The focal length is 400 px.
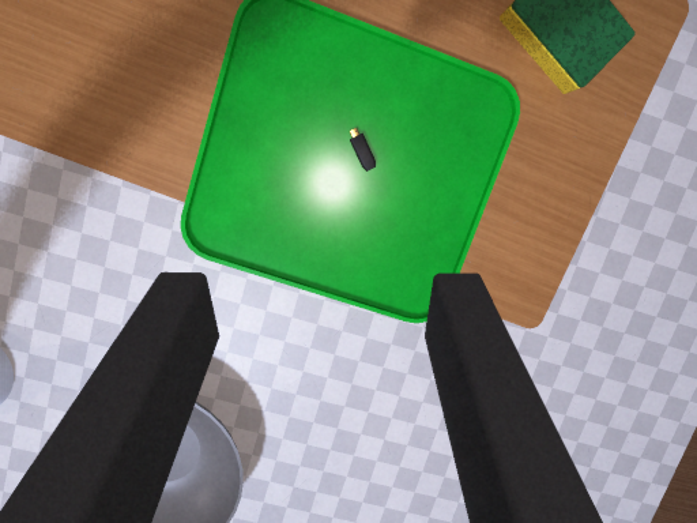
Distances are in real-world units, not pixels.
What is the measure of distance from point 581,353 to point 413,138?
0.297 meters

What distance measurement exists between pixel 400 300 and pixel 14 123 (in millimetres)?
395

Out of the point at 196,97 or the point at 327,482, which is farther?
the point at 327,482

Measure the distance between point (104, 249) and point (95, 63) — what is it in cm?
16.9

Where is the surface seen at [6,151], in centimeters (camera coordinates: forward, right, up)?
(37.1, -31.5, 10.1)

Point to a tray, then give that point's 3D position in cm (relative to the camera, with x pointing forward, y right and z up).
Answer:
(308, 172), at (38.4, -3.8, 8.5)

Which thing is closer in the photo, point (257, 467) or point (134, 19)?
point (134, 19)

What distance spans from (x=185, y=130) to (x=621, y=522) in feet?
2.147

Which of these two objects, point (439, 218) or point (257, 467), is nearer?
point (439, 218)

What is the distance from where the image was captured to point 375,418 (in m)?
0.440

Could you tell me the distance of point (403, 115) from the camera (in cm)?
38.0

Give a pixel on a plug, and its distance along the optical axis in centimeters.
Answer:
[362, 150], 37.5 centimeters

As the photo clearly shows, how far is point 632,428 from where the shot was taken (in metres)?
0.460

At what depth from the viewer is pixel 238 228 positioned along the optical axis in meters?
0.389

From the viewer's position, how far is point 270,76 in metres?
0.367

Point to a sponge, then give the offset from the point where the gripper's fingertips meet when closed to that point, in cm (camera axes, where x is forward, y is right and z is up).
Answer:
(568,37), offset (24.6, 19.7, 20.4)

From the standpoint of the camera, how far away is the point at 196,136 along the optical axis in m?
0.375

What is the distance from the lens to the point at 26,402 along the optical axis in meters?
0.415

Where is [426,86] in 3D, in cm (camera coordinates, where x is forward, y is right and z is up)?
(37.6, 7.3, 16.3)

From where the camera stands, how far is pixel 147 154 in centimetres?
37.6
